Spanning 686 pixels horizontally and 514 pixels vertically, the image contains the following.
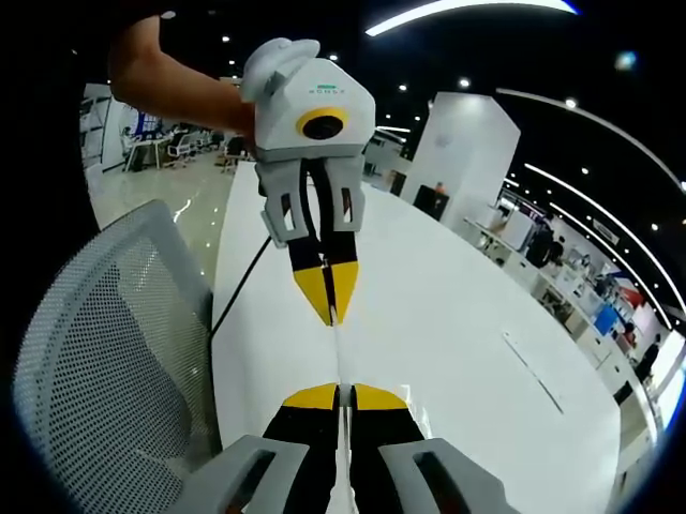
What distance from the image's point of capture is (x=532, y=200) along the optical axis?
3604 mm

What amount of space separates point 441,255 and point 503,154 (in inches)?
102.74

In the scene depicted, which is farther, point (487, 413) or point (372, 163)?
point (372, 163)

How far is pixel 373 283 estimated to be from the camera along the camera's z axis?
46.7 centimetres

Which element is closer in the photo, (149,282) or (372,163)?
(149,282)

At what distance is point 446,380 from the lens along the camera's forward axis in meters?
0.292

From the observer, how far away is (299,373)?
24.4 centimetres

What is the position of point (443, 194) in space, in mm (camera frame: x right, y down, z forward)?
(1137, -896, 2317)

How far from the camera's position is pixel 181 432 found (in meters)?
0.124

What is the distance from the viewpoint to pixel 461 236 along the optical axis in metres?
2.588

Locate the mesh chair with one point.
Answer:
(97, 364)

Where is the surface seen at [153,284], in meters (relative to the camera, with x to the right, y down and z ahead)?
(-0.222, 0.014, 0.194)

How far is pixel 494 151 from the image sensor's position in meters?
2.053

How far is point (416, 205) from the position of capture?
2.586 meters

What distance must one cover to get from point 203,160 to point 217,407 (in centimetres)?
558.2

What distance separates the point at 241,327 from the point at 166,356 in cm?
11.3

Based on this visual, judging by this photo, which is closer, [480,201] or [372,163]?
[480,201]

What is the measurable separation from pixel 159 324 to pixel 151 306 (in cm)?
2.2

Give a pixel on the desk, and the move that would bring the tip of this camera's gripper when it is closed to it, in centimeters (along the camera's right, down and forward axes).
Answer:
(461, 344), offset (21.3, 8.3, 24.8)
